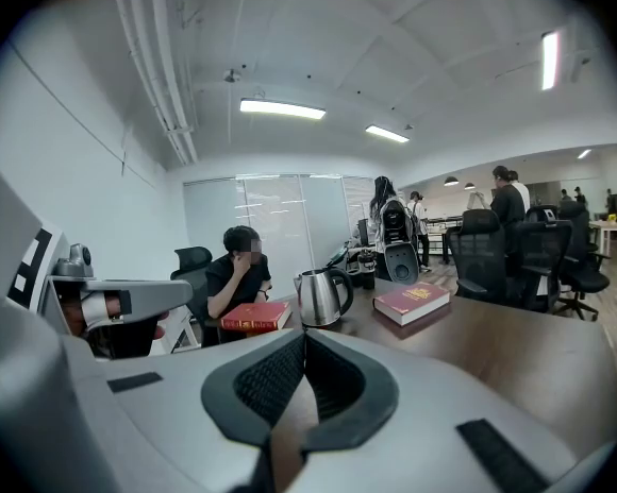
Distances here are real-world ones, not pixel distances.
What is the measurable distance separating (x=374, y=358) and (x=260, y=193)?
3130mm

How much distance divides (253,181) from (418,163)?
420.0 centimetres

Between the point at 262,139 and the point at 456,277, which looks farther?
the point at 262,139

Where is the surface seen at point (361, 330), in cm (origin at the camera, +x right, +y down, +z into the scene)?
(17.7, 28.2, 48.4)

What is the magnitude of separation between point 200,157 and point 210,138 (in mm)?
423

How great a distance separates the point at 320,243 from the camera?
10.972ft

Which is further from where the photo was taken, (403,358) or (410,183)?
(410,183)

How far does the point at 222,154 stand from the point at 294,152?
1429mm

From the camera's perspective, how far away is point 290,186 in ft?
10.21

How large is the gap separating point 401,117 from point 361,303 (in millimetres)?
4435

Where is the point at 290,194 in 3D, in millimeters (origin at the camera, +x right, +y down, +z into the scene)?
(-348, -1027, 3107)

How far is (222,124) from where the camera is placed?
239.9 centimetres

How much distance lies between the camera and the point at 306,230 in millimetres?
3228

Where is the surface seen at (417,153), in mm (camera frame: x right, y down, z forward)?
(2929, -2532, 3521)

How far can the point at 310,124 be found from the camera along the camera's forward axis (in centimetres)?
303.3

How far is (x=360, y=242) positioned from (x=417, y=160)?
312.2 cm

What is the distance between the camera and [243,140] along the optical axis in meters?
2.67

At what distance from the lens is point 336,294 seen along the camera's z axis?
559 mm

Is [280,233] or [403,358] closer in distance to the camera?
[403,358]

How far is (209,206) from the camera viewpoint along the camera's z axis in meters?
2.49

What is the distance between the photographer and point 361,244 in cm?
284.5

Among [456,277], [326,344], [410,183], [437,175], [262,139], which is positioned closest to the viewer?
[326,344]

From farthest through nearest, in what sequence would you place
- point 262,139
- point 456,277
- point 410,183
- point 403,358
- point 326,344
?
point 410,183
point 262,139
point 456,277
point 326,344
point 403,358
